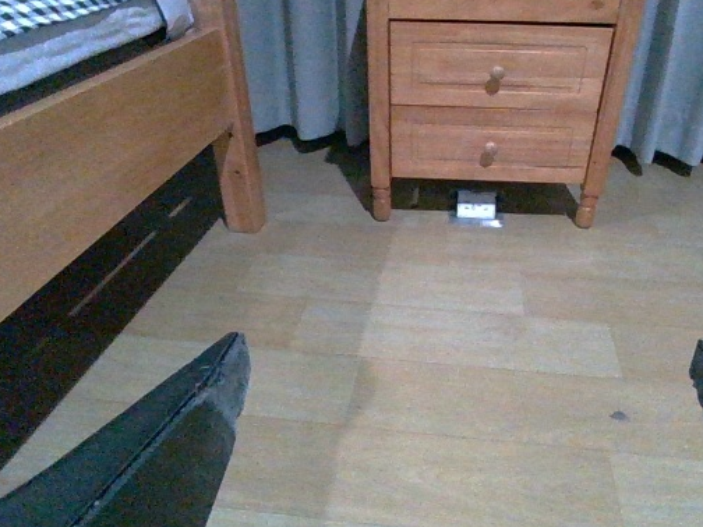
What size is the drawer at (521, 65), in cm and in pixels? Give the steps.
Real size: about 37.3 cm
Edge pixels: (391, 61), (605, 69)
Size in the image = sqrt((605 - 391)^2 + (69 - 61)^2) = 214 px
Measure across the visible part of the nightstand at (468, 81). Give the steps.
Real size: about 44.4 cm
Edge pixels: (370, 78), (624, 87)
Size in the image = sqrt((624 - 370)^2 + (87 - 78)^2) = 254 px
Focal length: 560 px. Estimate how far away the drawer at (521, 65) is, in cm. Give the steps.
Depth = focal length * real size / size in the image = 560 * 37.3 / 214 = 97.6 cm
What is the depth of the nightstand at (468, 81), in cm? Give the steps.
Depth = focal length * real size / size in the image = 560 * 44.4 / 254 = 97.9 cm
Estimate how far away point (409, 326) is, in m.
0.880
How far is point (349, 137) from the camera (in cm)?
137.1
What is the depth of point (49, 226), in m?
0.565
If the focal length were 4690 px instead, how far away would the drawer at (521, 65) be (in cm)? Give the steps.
Depth = focal length * real size / size in the image = 4690 * 37.3 / 214 = 817.5 cm
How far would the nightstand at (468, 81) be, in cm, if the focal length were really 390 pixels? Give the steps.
Depth = focal length * real size / size in the image = 390 * 44.4 / 254 = 68.2 cm
